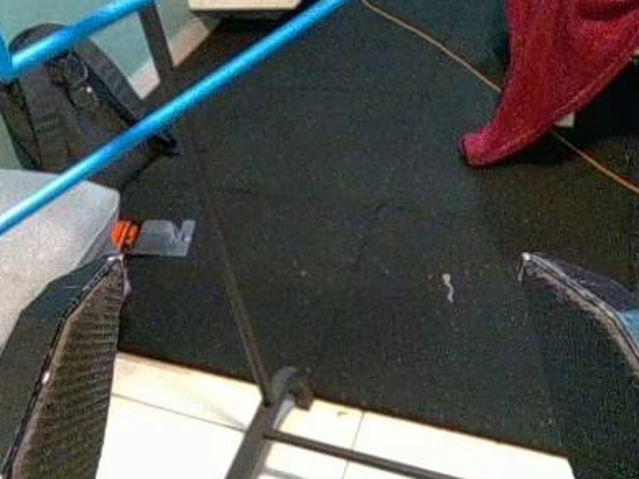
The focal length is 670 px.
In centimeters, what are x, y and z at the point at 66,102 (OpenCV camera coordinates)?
(-53.9, -29.1, 136.0)

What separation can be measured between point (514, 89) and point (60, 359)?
52.25 inches

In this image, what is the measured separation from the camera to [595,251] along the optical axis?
1205 millimetres

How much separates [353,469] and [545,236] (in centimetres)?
55.8

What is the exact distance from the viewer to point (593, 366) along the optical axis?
3.60 inches

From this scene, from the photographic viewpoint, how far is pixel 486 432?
0.995 m

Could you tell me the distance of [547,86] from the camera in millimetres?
1256

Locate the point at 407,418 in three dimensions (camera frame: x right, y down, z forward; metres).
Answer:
(0.128, 0.264, 1.026)

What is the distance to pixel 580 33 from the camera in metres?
1.160

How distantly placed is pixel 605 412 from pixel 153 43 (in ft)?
1.832

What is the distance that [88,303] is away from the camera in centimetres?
9.5

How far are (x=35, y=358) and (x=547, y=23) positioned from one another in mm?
1294

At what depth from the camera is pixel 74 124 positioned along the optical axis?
4.532 feet

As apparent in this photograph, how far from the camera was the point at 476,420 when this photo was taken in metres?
1.007

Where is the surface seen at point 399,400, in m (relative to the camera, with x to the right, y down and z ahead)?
(0.118, 0.242, 1.045)

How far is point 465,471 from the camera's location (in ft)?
3.180
